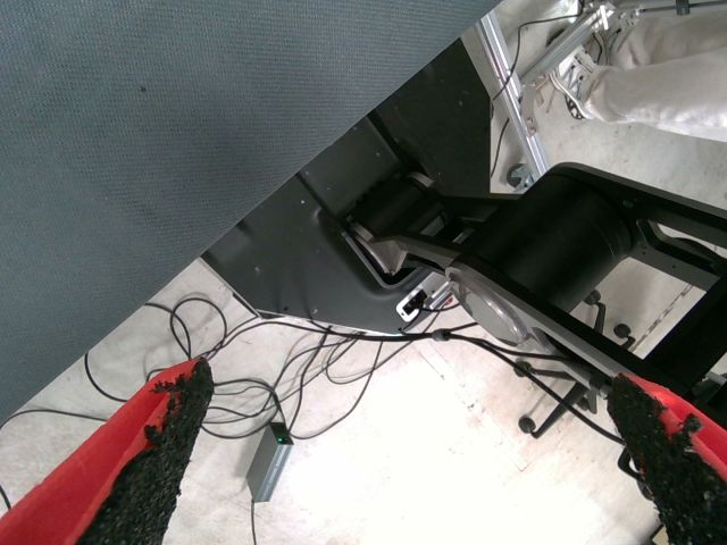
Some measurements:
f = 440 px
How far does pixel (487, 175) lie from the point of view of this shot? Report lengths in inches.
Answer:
35.6 inches
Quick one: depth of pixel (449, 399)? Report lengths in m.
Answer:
1.489 meters
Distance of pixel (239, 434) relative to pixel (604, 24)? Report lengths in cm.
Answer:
142.8 centimeters
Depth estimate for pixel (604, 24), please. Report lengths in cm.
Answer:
109.9 centimeters
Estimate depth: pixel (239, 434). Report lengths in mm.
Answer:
1197 millimeters
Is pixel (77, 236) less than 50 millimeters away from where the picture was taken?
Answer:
nope
